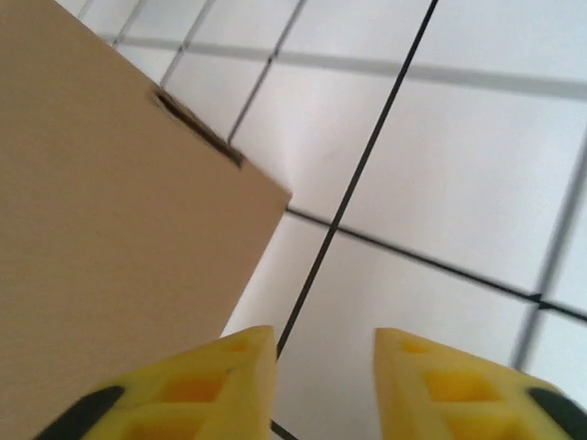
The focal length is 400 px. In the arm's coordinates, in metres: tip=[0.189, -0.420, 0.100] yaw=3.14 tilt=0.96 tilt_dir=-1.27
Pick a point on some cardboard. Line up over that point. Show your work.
Cardboard: pixel (138, 222)
Going straight down, the gripper lands at: (405, 363)
Offset right in the picture ≈ -0.079 m
Offset up in the picture ≈ 0.047 m
Picture right, in the arm's axes = (cos(yaw), sin(yaw)) = (cos(3.14), sin(3.14)) = (-1.000, 0.002)
Picture up, in the arm's axes = (-sin(yaw), cos(yaw)) = (-0.002, -1.000)
Move = offset right × picture right + offset up × picture up = -0.079 × (-1.000, 0.002) + 0.047 × (-0.002, -1.000) = (0.079, -0.047) m
Goal = tip + move = (0.189, -0.420) + (0.079, -0.047) = (0.268, -0.467) m
Distance to move = √(0.079² + (-0.047)²) = 0.092 m
Already lined up (within 0.02 m)? 0.092 ≥ 0.02, so no
